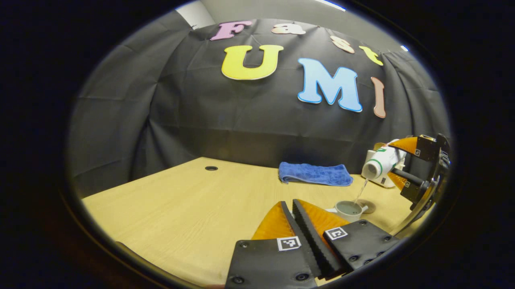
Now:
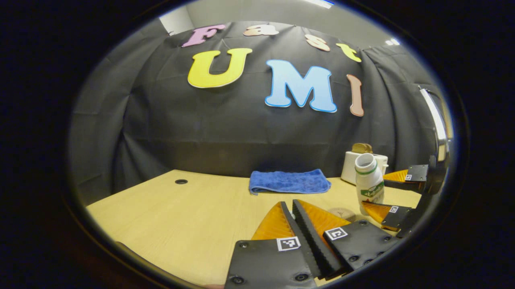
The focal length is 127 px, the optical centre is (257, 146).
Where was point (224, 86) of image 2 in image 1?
[259, 80]
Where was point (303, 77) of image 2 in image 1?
[332, 76]
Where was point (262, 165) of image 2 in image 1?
[291, 156]
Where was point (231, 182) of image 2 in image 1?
[261, 171]
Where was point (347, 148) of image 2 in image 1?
[369, 146]
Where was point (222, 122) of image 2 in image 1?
[256, 113]
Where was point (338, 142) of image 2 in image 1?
[361, 140]
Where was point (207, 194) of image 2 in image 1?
[239, 180]
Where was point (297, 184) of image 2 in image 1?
[324, 176]
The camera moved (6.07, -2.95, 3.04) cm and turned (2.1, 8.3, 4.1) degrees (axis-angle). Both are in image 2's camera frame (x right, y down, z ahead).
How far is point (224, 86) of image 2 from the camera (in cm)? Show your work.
Same point in image 1: (259, 80)
Lens distortion: too large to triangulate
Depth by eye ≈ 58.1 cm
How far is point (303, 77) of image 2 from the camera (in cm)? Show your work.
Same point in image 1: (332, 76)
Lens distortion: too large to triangulate
Depth by eye ≈ 58.6 cm
